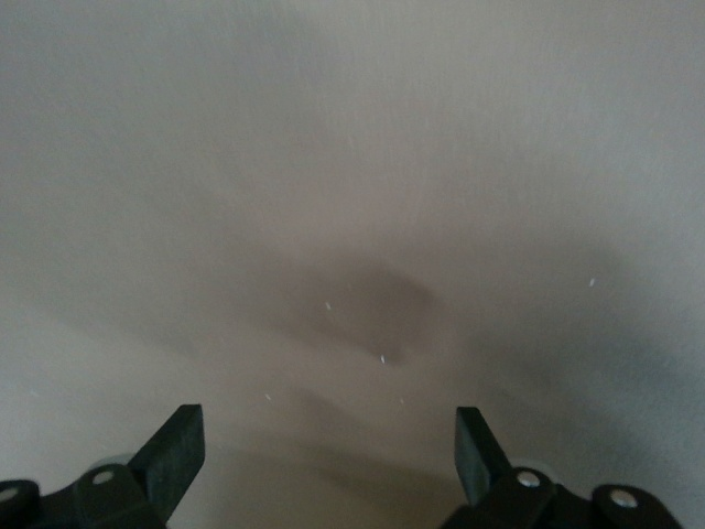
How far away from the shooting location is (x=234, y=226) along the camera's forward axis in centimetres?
17.7

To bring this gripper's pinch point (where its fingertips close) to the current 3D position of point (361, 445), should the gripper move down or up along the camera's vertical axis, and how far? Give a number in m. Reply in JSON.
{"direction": "down", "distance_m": 0.025}

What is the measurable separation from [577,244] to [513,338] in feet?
0.16

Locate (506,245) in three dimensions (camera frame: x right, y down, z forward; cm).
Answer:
(6.1, -1.0, 17.3)

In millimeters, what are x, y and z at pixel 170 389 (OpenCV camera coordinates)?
(-90, 58, 206)

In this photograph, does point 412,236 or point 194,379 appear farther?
point 194,379

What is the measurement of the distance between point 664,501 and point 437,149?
206 mm

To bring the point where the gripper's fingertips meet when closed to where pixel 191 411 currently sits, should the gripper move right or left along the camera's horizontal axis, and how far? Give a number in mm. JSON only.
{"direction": "left", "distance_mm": 45}

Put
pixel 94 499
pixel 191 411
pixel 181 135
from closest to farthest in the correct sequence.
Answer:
pixel 94 499 < pixel 191 411 < pixel 181 135

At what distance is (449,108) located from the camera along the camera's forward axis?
0.517 ft

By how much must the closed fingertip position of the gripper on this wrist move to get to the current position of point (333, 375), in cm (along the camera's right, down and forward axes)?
(0.0, -1.3, 3.3)

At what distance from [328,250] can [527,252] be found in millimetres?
81

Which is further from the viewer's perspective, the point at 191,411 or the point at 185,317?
the point at 185,317

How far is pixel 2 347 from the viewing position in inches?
8.01

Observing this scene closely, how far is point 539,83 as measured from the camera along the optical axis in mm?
153

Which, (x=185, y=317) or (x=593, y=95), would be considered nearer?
(x=593, y=95)

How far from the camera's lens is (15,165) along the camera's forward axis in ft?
0.57

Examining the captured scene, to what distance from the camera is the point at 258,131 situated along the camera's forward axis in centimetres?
16.5

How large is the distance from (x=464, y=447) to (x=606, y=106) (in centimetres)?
13.1

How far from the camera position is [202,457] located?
0.498 feet

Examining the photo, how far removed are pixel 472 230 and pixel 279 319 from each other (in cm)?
9.1

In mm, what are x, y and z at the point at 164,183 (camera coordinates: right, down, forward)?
(-78, -35, 173)

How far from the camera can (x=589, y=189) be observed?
0.536ft

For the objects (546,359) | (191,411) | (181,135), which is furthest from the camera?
(546,359)

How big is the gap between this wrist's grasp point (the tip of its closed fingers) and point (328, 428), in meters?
0.05

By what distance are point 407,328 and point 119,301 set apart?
13.0cm

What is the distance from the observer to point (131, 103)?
6.45 inches
